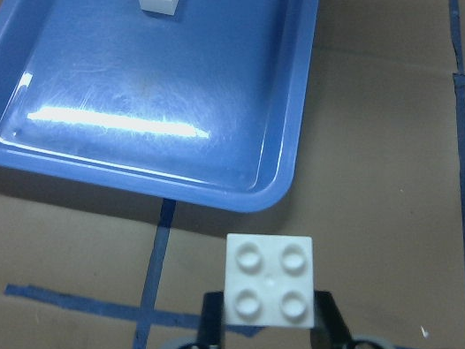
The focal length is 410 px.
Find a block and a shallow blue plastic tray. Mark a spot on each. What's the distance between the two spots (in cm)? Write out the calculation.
Block: pixel (269, 269), depth ≈ 14.9 cm
Shallow blue plastic tray: pixel (87, 87), depth ≈ 34.0 cm
Difference in the image plane ≈ 17.1 cm
Depth difference = 34.0 - 14.9 = 19.1 cm
Straight-line distance = √(difference in the image plane² + depth difference²) = √(17.1² + 19.1²) = 25.6 cm
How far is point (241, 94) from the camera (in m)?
0.344
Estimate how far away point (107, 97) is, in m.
0.337
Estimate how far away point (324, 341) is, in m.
0.131
